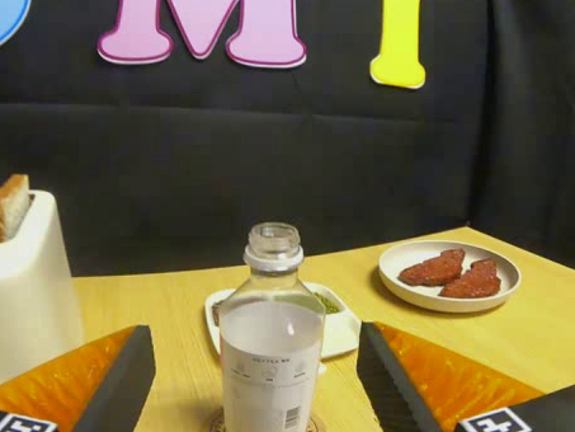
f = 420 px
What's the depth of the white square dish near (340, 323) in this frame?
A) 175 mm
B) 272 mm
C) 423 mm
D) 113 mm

C) 423 mm

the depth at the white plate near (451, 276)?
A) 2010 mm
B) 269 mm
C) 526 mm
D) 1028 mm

C) 526 mm

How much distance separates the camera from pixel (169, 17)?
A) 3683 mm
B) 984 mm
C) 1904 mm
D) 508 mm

D) 508 mm

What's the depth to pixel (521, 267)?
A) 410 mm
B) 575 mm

B) 575 mm

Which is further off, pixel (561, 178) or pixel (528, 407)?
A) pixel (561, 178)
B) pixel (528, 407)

A) pixel (561, 178)

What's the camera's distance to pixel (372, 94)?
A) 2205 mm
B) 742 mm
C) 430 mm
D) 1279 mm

B) 742 mm

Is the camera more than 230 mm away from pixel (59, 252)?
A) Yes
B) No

A) Yes

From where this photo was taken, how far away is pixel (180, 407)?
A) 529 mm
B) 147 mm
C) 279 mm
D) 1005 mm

C) 279 mm

